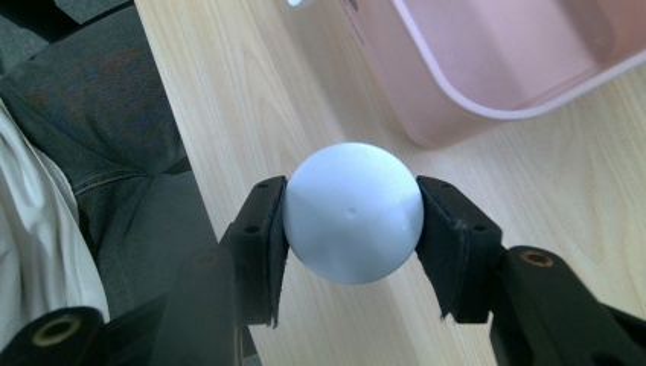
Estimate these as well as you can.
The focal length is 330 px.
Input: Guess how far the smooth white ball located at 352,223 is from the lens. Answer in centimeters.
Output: 8.8 cm
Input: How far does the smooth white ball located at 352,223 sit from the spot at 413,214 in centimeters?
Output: 1.7 cm
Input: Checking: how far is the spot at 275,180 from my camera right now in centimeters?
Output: 10.4 cm
